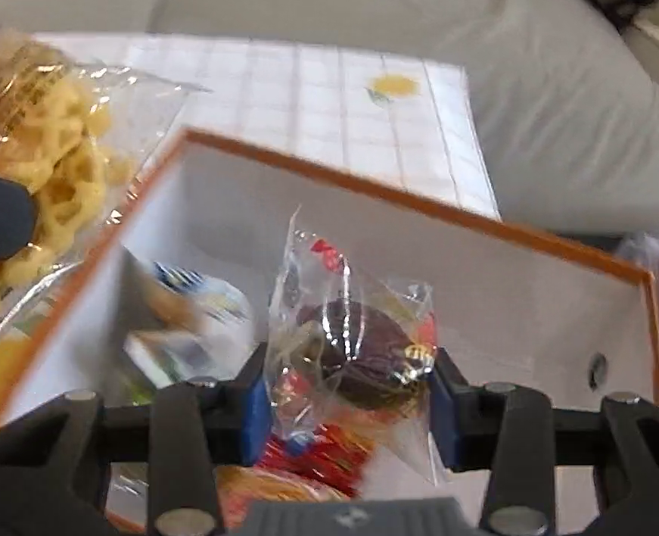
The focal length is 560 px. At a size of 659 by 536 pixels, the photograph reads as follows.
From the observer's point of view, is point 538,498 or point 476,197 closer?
point 538,498

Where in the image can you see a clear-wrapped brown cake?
(363, 352)

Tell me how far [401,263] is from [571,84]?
19.80 inches

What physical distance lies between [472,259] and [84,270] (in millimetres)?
214

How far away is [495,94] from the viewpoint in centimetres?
68.0

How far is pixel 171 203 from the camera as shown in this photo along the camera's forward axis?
1.096ft

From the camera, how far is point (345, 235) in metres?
0.343

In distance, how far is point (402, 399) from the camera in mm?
127

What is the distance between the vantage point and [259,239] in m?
0.371

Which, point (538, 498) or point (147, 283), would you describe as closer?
point (538, 498)

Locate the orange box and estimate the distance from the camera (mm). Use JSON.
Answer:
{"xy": [439, 212], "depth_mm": 309}

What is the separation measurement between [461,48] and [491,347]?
43.0 cm

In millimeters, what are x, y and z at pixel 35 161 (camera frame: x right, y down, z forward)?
(-69, -24, 119)

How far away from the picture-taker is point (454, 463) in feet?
0.323

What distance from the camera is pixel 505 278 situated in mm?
332

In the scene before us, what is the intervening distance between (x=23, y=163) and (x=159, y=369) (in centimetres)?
18.1

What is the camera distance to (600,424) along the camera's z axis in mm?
83

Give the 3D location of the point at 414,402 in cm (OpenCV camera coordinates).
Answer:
(1.9, 3.1, 12.7)
